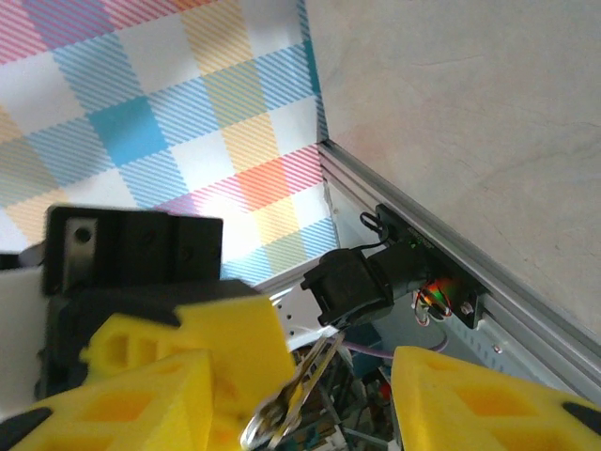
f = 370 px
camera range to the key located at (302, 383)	4.1 in
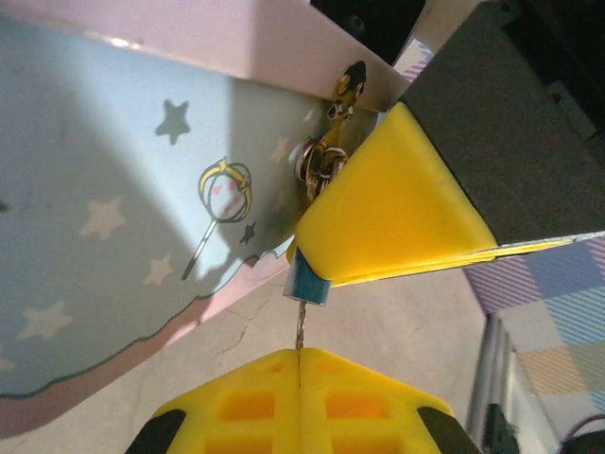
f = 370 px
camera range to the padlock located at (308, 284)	3.5 in
